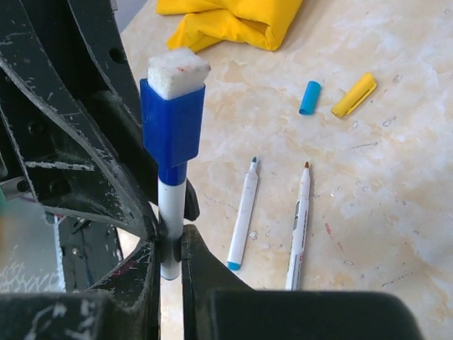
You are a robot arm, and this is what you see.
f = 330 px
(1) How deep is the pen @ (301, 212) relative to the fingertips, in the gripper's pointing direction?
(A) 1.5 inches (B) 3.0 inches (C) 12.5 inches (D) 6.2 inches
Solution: (B)
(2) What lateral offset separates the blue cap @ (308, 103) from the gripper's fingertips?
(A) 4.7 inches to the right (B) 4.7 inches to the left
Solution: (A)
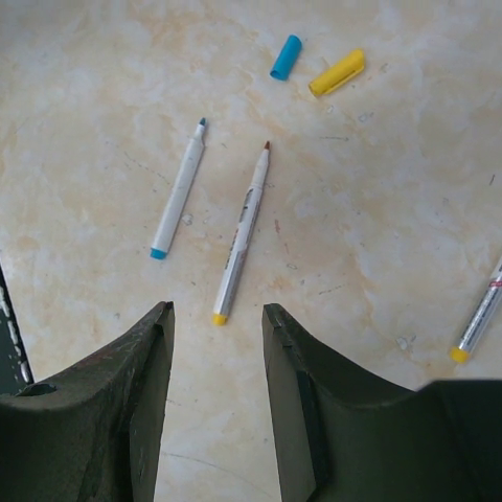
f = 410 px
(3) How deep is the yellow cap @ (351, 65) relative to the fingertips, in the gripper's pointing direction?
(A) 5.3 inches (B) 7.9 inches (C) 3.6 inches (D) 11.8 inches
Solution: (B)
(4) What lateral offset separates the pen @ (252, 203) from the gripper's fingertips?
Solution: 0.8 inches to the right
